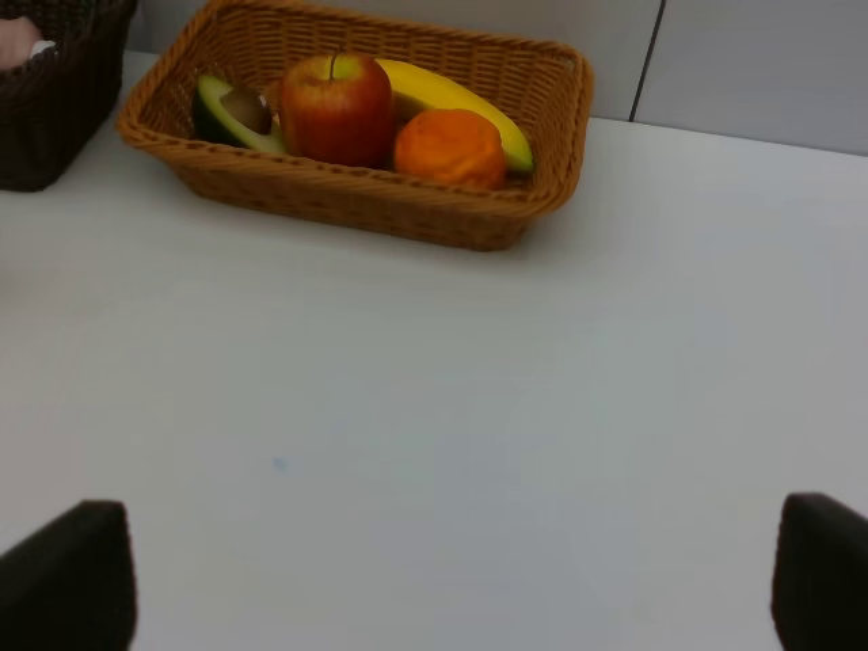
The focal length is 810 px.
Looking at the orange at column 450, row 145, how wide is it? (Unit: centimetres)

I'd say 7.0 cm.

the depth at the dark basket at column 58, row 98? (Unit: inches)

I'd estimate 21.2 in.

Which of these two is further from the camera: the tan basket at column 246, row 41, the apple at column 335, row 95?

The tan basket is deeper.

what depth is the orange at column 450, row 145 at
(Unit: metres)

Looks like 0.525 m.

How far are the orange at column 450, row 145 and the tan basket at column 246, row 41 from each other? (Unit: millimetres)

About 213 mm.

